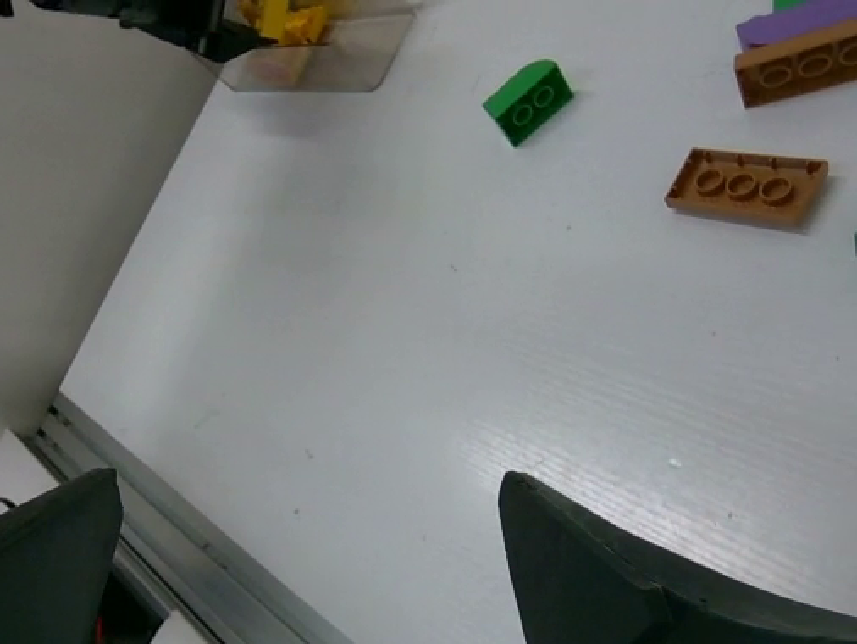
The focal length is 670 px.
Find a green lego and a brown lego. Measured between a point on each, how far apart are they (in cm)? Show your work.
Green lego: pixel (530, 97), depth: about 41.8 cm
Brown lego: pixel (817, 60), depth: about 32.2 cm
Difference across the image: about 11.4 cm
Depth difference = 41.8 - 32.2 = 9.6 cm
Total distance = sqrt(difference across the image^2 + depth difference^2) = sqrt(11.4^2 + 9.6^2) = 14.9 cm
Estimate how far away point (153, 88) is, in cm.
74.8
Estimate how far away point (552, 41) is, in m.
0.451
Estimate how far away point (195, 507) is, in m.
0.531
